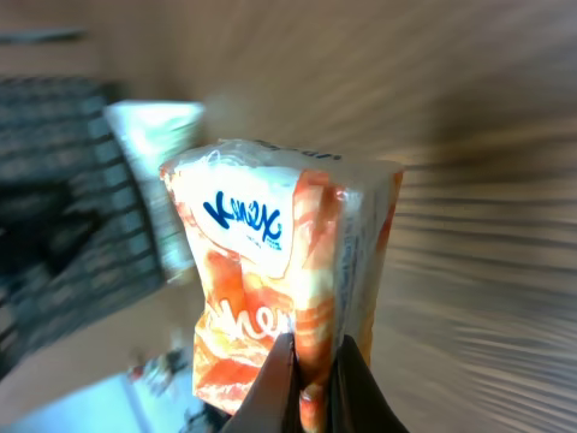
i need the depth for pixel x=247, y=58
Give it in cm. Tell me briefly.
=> Along the camera's viewing axis, pixel x=247, y=58 is 24.8 cm out.
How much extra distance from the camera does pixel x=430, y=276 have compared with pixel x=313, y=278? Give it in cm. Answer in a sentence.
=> Behind pixel x=313, y=278, at a greater camera distance, sits pixel x=430, y=276, by 8.5 cm.
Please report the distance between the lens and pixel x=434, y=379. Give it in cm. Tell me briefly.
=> By my estimate, pixel x=434, y=379 is 17.8 cm from the camera.
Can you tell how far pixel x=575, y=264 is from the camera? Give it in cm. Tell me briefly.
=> The photo places pixel x=575, y=264 at a depth of 10.7 cm.
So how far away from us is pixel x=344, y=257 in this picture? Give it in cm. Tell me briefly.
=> The photo places pixel x=344, y=257 at a depth of 7.7 cm.
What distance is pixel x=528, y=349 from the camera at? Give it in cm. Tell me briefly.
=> In camera coordinates, pixel x=528, y=349 has a depth of 12.9 cm.
